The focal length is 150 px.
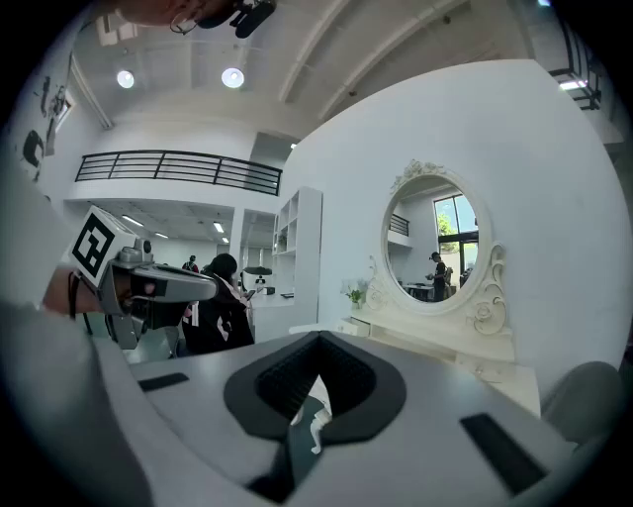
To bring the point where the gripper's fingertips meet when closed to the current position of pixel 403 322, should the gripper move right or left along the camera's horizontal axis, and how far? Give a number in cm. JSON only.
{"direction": "right", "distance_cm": 38.9}

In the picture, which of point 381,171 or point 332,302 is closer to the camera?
point 381,171

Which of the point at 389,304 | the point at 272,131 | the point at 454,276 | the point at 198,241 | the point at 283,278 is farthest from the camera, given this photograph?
the point at 198,241

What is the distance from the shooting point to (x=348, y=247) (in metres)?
1.093

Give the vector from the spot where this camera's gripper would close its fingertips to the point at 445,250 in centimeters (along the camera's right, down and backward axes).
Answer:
(56.2, -8.3, -43.1)

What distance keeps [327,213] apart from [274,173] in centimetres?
321.0

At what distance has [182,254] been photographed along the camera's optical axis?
444.7 cm

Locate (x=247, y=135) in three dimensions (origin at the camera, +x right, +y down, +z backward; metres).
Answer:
(-2.081, -3.569, -3.419)

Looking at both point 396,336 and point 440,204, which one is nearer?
point 440,204

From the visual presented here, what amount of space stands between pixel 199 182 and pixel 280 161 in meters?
2.415

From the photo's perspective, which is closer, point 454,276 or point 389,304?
point 454,276

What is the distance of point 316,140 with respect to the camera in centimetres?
177.6

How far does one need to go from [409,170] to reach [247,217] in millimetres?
3641

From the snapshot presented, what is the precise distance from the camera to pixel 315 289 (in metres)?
1.408

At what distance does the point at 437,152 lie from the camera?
0.504 m

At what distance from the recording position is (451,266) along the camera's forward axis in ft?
1.664

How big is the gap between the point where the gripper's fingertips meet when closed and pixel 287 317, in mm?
1292

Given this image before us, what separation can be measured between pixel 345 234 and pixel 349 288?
462 mm

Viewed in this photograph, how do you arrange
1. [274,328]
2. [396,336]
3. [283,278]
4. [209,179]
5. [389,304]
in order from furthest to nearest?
[209,179], [283,278], [274,328], [389,304], [396,336]

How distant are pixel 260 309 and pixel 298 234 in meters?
0.742

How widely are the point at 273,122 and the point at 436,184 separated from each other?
17.500ft

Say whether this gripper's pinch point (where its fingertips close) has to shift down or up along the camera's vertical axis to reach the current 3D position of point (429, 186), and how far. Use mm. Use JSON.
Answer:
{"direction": "up", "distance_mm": 392}

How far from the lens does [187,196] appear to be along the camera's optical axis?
8.256 ft

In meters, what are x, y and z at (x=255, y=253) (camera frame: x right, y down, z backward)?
(-2.122, -0.126, -4.794)

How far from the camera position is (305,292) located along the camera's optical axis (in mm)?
1360

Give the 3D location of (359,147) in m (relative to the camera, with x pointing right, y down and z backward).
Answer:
(0.326, -0.876, -1.013)

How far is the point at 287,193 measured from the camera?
2.754 metres
